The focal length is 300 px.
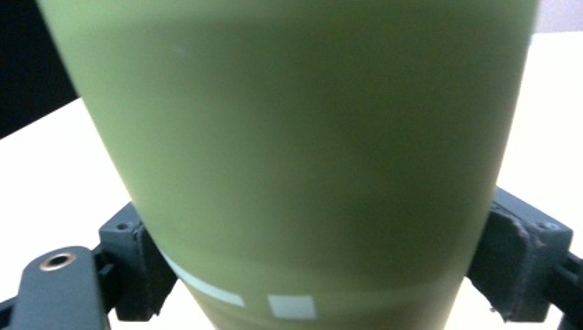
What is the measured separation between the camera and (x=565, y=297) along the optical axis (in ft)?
0.203

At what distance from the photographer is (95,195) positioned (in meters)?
0.311

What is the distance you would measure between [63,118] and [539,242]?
0.625m

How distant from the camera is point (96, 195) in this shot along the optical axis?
310mm

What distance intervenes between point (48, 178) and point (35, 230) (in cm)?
10.0

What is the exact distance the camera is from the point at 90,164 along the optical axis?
1.194 feet

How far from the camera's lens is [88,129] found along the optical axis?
1.459ft

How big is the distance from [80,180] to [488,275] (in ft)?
1.293

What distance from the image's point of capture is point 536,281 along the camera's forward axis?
0.066 meters

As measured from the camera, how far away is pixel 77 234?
10.48 inches

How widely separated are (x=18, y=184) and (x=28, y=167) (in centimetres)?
3.8

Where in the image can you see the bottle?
[296, 157]

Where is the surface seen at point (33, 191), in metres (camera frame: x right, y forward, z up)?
(-0.298, 0.344, -0.032)

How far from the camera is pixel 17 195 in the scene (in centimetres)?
34.5

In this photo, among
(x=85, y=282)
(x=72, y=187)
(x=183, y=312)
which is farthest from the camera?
(x=72, y=187)

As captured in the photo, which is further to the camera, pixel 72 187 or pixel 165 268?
pixel 72 187

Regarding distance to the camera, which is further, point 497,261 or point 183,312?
point 183,312

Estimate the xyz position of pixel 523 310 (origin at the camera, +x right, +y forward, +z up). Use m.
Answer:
(0.053, 0.068, -0.033)
